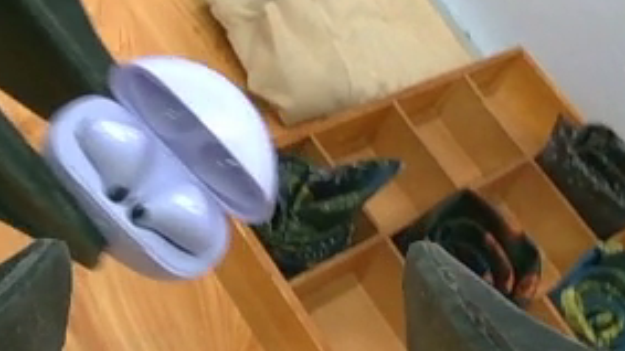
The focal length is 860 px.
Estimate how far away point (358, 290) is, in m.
0.56
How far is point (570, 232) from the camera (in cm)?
63.0
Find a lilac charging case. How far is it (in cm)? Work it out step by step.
Pixel: (213, 155)
Edges: (109, 82), (228, 239)
Size in pixels = √((228 − 109)² + (239 − 82)²) = 197 px
Real size ≈ 4.5 cm
Distance from the camera = focal length × real size ÷ size in pixels = 860 × 4.5 ÷ 197 = 19.6 cm
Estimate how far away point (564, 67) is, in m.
0.74
